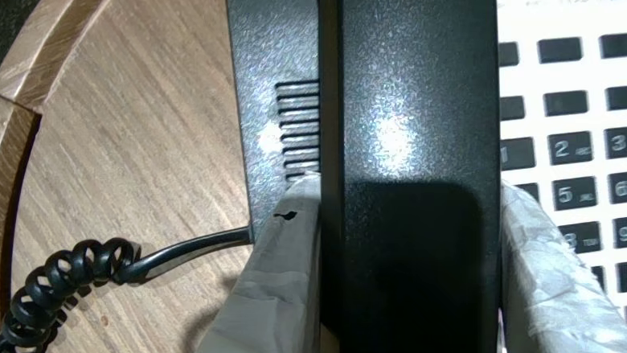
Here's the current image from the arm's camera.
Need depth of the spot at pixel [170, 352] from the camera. 20.9 cm
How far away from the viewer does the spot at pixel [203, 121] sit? 22.8 cm
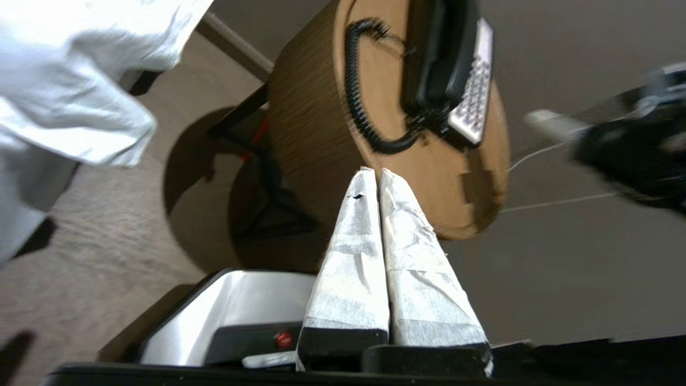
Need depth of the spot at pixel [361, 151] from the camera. 39.1 cm
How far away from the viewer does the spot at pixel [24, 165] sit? 27.8 cm
